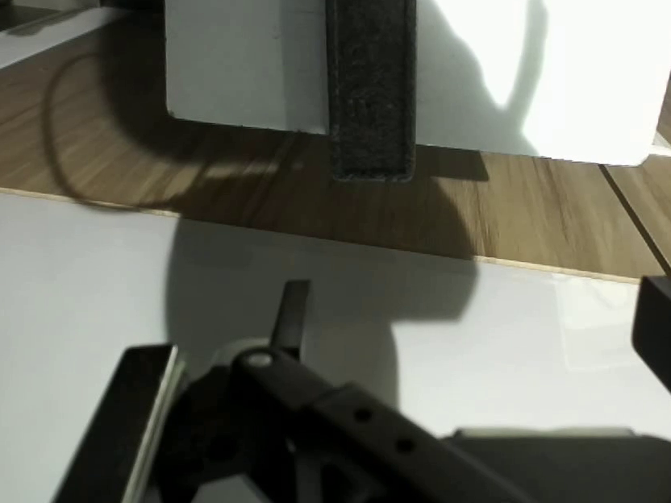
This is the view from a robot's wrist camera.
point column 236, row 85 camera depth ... 37 centimetres
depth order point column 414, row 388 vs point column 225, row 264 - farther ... point column 225, row 264
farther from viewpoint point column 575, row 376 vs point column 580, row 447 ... point column 575, row 376
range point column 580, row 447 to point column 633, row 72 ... 29 centimetres
